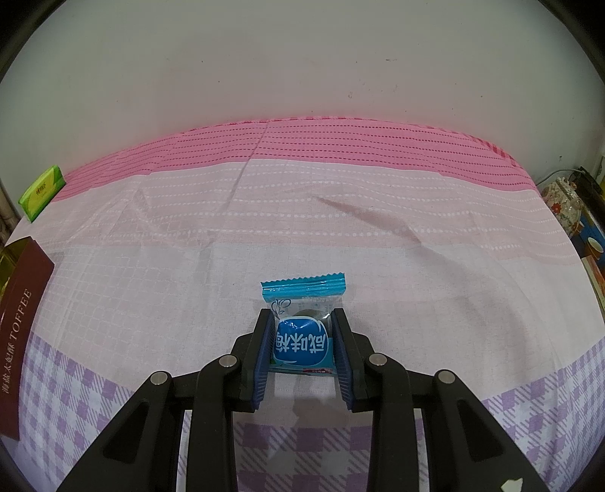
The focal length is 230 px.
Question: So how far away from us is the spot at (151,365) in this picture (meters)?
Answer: 0.104 meters

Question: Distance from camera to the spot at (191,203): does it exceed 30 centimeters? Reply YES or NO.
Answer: NO

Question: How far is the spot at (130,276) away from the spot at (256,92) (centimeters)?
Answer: 32.0 centimeters

